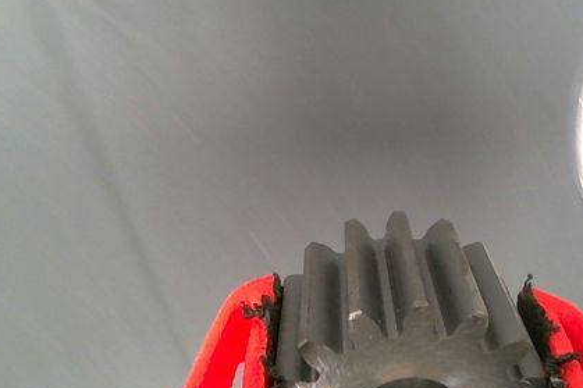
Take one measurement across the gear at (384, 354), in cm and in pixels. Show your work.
Physical span: about 3.8 cm
Edges: (277, 350), (540, 360)
Apparent span = sqrt((540 - 277)^2 + (360 - 350)^2) = 263 px
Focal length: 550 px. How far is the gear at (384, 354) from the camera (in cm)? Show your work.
Depth = focal length * physical span / apparent span = 550 * 3.8 / 263 = 7.9 cm
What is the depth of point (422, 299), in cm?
7.2
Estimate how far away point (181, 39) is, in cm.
17.6
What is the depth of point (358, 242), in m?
0.085
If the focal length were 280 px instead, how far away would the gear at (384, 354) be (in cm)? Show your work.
Depth = focal length * physical span / apparent span = 280 * 3.8 / 263 = 4.0 cm
